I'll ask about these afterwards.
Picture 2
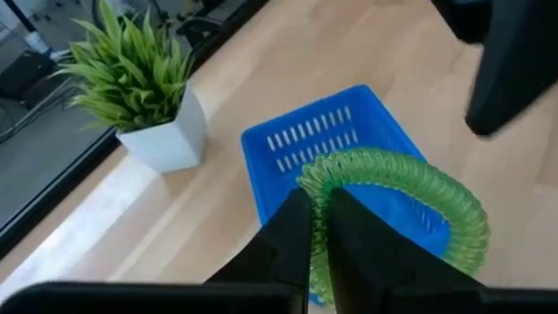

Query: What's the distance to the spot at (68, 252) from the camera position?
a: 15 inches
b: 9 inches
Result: a
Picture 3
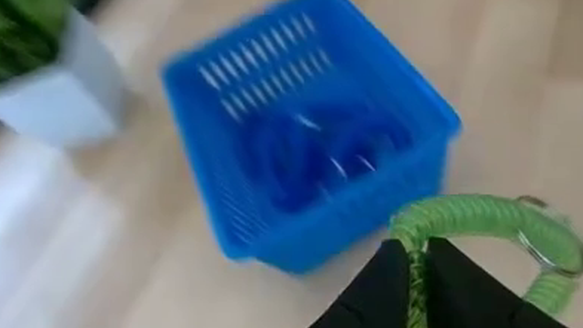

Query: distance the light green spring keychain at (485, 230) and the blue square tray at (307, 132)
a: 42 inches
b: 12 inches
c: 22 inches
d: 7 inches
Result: d
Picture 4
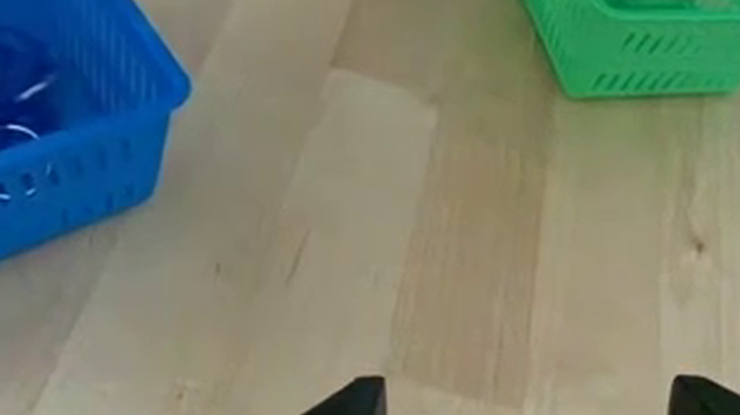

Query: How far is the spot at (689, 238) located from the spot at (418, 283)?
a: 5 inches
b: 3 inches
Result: a
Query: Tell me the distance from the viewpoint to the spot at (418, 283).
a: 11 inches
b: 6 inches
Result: a
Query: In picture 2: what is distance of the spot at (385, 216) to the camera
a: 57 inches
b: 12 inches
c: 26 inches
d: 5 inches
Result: b
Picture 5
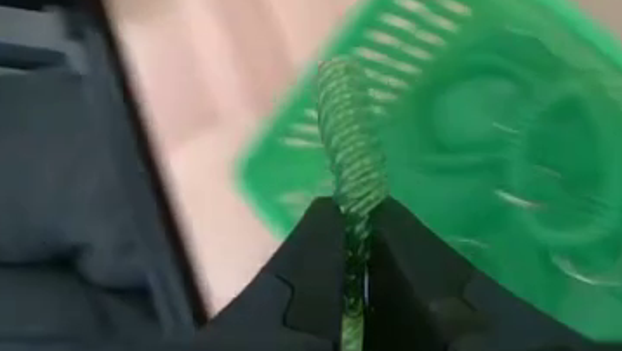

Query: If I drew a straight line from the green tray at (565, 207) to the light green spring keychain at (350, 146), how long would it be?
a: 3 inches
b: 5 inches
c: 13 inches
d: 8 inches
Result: b
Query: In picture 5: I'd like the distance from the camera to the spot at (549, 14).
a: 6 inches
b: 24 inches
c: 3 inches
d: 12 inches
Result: a
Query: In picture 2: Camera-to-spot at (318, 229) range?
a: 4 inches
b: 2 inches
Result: a
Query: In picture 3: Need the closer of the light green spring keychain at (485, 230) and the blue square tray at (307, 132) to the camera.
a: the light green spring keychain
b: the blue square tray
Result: a
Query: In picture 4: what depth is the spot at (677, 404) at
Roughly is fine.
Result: 4 inches
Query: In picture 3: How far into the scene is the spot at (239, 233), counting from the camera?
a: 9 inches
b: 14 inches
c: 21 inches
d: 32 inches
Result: a
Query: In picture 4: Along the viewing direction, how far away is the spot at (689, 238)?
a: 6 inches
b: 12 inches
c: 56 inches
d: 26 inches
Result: b
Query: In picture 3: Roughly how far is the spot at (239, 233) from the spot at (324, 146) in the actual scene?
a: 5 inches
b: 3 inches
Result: b
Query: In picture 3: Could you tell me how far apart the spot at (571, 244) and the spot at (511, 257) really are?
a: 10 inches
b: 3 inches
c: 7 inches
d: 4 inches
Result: d
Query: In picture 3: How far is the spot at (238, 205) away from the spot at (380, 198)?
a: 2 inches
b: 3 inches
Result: b
